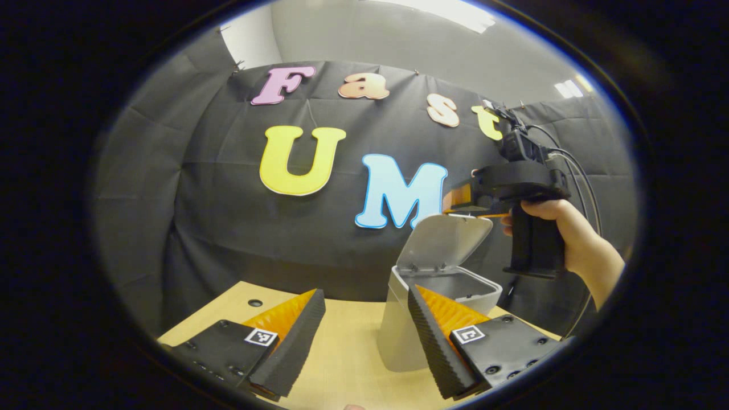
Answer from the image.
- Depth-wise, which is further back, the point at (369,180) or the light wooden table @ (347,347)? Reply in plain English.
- Probably the point at (369,180).
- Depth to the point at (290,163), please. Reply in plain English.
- Close to 69.5 centimetres.
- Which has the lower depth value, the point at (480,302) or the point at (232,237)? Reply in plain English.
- That would be the point at (480,302).
